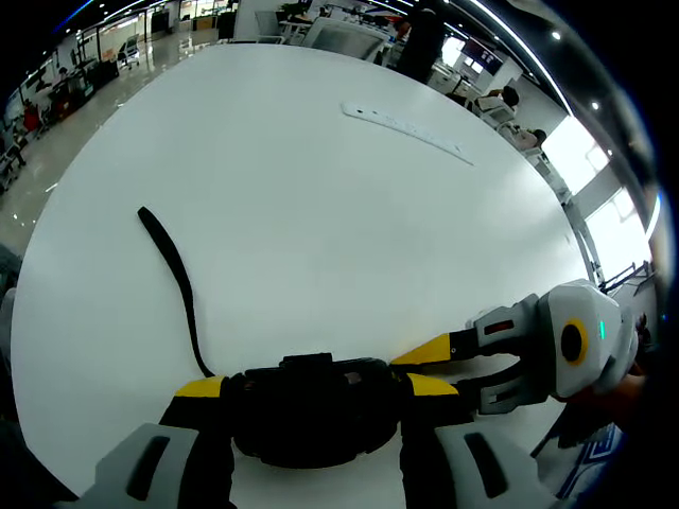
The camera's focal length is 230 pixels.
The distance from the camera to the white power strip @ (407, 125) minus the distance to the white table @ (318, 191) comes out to 12.5 cm.
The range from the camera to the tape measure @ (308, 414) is 7.3 cm.
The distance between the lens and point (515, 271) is 26.3 cm.
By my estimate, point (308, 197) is 20.6 cm from the camera.
